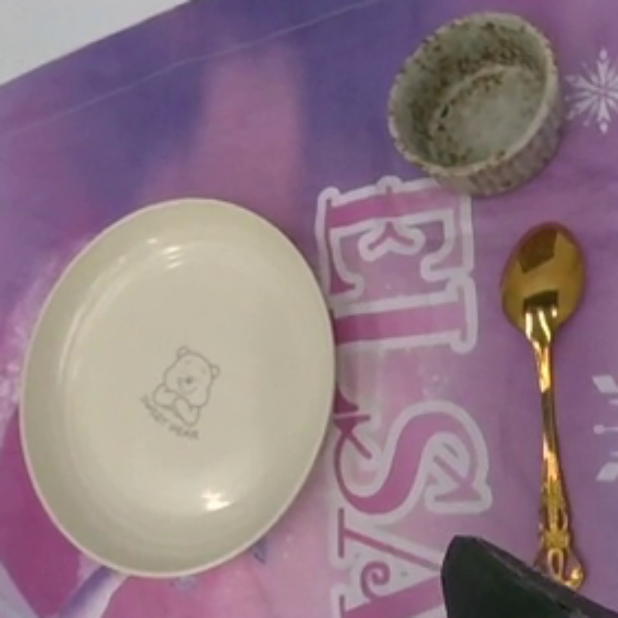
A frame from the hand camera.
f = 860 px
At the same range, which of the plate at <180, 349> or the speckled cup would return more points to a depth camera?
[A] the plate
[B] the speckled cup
[A]
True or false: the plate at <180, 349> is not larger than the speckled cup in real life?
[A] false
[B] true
[A]
